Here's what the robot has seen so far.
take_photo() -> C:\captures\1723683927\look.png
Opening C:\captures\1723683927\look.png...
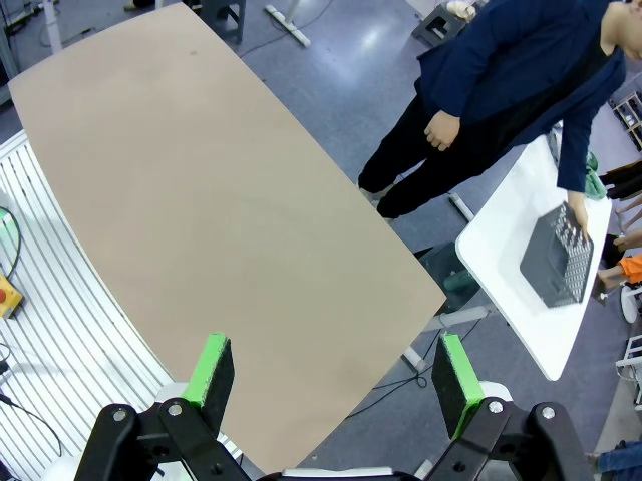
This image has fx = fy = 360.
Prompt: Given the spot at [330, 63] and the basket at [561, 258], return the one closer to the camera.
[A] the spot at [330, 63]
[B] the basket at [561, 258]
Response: B

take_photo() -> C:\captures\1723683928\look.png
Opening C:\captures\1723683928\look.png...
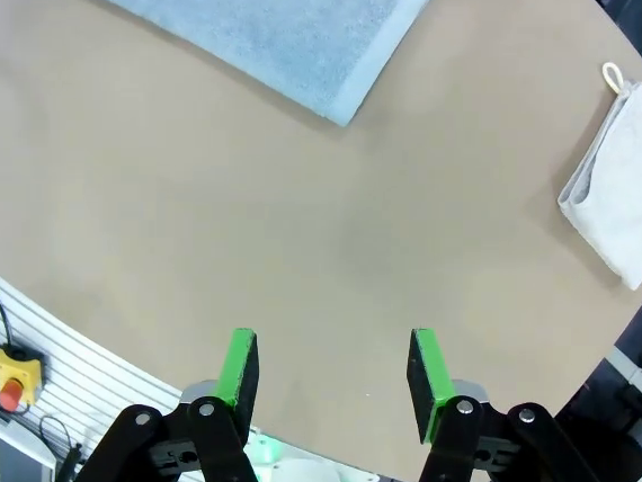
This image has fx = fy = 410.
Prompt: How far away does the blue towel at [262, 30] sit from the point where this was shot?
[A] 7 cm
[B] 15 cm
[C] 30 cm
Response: C

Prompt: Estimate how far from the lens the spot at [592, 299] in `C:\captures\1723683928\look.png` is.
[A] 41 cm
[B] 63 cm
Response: A

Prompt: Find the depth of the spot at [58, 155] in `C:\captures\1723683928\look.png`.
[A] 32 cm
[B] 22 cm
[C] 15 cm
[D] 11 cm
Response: A

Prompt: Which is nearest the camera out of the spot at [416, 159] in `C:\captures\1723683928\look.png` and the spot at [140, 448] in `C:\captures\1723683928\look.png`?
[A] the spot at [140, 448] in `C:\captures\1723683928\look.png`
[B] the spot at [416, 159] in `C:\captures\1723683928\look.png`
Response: A

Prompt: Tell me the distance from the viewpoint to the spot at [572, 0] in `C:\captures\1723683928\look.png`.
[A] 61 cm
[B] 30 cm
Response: B

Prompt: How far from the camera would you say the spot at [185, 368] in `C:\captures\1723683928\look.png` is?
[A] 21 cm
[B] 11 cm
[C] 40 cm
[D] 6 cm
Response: C

